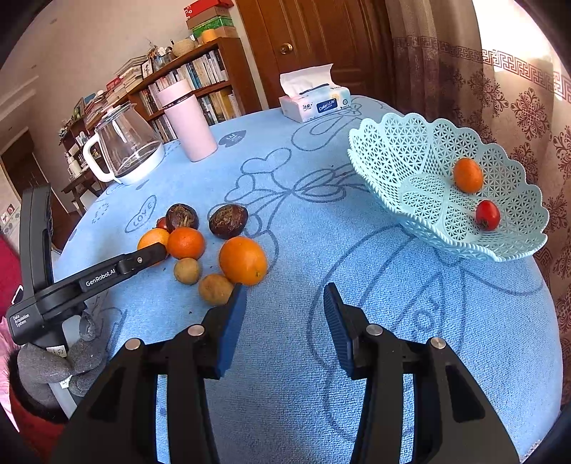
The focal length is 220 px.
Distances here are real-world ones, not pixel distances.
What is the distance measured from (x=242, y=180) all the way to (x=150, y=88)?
1.430 meters

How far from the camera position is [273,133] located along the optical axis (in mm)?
371

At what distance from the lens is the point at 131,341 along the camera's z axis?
0.063 meters

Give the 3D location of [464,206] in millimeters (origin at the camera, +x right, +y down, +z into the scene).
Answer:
(184, -28, 165)

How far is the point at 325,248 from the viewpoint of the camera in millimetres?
181

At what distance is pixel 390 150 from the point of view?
21.5cm

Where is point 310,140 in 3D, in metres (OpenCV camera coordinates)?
(0.042, -0.143, 0.314)

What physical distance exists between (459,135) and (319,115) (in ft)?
0.876

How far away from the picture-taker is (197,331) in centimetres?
7.5

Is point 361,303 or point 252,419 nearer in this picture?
point 252,419

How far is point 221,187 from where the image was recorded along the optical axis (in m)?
0.287

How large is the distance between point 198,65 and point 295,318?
135.2cm

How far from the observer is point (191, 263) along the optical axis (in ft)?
0.606

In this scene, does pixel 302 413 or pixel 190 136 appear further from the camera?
pixel 190 136

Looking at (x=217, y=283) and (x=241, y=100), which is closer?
(x=217, y=283)

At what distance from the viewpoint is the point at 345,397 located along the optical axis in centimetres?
9.9

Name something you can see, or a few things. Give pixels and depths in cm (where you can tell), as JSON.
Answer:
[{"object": "red tomato", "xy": [487, 214]}, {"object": "lattice basket", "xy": [393, 150], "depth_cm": 21.4}, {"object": "small orange fruit", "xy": [468, 175]}]

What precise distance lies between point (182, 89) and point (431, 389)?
0.442 m
